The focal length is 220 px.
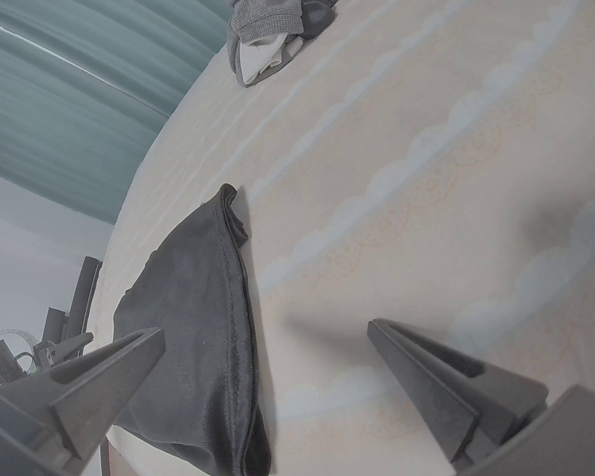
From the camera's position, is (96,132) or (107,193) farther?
(107,193)

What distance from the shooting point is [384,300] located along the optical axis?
0.094 meters

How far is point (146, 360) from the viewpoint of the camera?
70 millimetres

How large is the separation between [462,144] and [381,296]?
0.079 meters

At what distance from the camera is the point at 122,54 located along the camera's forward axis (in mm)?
855

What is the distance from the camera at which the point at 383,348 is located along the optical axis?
0.081 m

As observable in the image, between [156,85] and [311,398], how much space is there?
5.801 feet

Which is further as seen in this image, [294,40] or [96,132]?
[96,132]

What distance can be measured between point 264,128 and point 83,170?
2309mm

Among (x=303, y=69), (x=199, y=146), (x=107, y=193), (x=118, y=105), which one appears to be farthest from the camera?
(x=107, y=193)

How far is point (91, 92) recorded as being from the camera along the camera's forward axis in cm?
95.6

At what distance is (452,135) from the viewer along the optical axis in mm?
92

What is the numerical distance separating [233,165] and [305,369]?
0.203 meters

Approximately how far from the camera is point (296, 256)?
0.134 m

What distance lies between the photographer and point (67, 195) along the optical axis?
1.539 meters

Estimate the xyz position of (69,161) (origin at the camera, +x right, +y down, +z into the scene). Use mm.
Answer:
(-2010, -654, 1283)

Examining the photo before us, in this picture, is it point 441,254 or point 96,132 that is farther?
point 96,132

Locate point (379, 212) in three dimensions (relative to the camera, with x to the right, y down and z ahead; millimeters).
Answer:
(41, -12, 109)

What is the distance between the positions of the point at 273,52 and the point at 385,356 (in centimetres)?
30.3

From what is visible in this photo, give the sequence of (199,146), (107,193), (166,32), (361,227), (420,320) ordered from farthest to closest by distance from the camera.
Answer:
(107,193) > (166,32) > (199,146) > (361,227) > (420,320)

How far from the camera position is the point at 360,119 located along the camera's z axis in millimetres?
133

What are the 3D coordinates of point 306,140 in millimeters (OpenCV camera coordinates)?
(8, -74, 162)

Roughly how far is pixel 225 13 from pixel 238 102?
1284 millimetres
